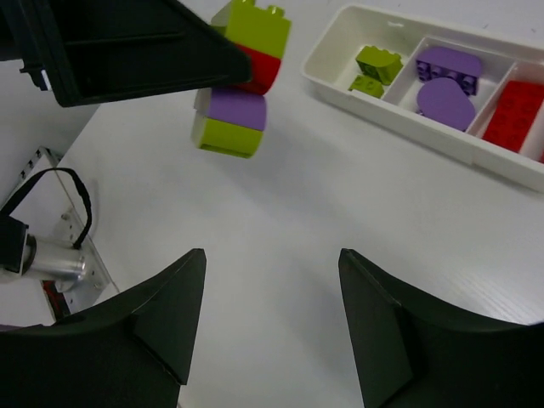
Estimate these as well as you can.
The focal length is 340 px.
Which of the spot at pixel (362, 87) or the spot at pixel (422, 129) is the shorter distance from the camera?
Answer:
the spot at pixel (422, 129)
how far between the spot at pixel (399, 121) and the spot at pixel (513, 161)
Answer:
4.1 inches
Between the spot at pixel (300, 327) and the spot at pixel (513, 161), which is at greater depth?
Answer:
the spot at pixel (300, 327)
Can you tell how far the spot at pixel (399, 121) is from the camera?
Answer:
12.6 inches
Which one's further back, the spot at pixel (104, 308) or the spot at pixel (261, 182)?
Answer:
the spot at pixel (261, 182)
